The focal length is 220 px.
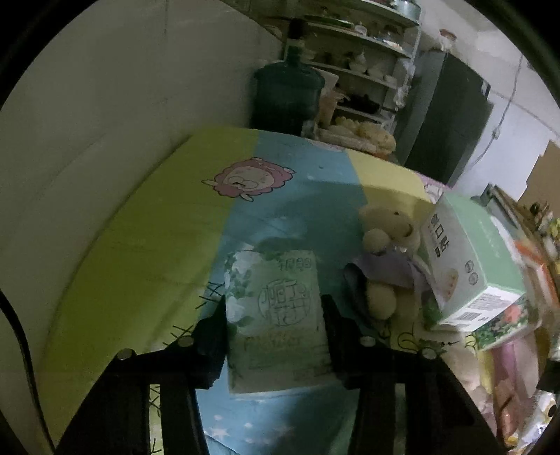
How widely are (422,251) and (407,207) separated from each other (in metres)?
0.094

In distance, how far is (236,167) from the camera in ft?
0.735

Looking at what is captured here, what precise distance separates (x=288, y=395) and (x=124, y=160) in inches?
9.76

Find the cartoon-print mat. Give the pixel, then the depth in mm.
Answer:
(147, 245), 145 mm

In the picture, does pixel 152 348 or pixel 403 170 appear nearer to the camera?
pixel 152 348

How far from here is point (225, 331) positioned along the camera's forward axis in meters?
0.089

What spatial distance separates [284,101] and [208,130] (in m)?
0.535

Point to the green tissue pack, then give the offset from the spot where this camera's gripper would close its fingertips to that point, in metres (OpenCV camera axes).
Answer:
[276, 315], offset (-0.001, -0.002, -0.036)

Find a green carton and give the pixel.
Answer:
[469, 259]

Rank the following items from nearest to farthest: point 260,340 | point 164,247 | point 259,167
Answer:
point 260,340 < point 164,247 < point 259,167

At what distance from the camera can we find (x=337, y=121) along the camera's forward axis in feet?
4.057

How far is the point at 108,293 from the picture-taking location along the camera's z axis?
114 mm

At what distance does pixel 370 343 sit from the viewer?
74 millimetres

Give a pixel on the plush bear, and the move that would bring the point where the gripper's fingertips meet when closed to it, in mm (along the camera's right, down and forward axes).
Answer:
[385, 265], offset (66, -21, -10)

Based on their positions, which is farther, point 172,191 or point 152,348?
point 172,191

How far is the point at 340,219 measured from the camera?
0.186 metres

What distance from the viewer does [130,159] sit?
17.9cm

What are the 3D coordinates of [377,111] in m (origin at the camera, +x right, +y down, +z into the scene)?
(0.882, -1.183, 1.500)

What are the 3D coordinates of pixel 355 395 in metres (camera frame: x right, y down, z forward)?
(0.044, 0.087, 0.095)

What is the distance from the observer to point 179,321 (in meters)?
0.114

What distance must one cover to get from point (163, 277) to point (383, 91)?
2.178 meters
